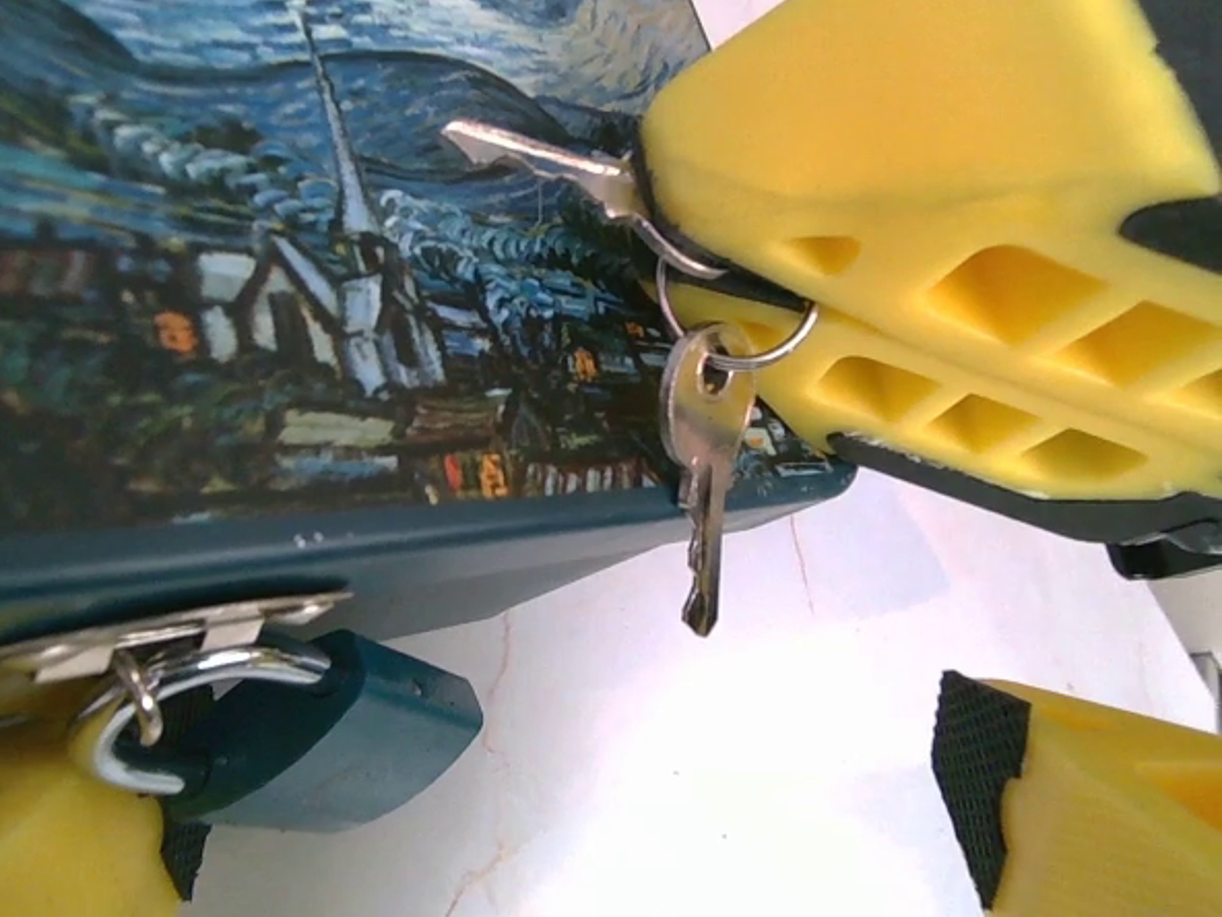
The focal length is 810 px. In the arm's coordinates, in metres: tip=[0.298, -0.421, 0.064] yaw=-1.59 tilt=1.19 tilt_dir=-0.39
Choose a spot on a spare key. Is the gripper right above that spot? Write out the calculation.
Spare key: at (698, 467)
Where the gripper would land: (381, 779)
Error right in the picture ~ -0.013 m (as if seen from straight overhead; perspective puts the point's pixel right of the landing spot)
Error up in the picture ~ 0.014 m
Picture right, in the arm's axes = (cos(yaw), sin(yaw)) = (cos(-1.59), sin(-1.59)) = (-0.019, -1.000)
Picture up, in the arm's axes = (-sin(yaw), cos(yaw)) = (1.000, -0.019)
Move = error right * picture right + error up * picture up = -0.013 * (-0.019, -1.000) + 0.014 * (1.000, -0.019) = (0.014, 0.013) m
Goal = tip + move = (0.298, -0.421) + (0.014, 0.013) = (0.312, -0.408) m
Distance to move = sqrt(0.014**2 + 0.013**2) = 0.019 m
Lined up (within 0.02 m)? 0.019 < 0.02, so yes
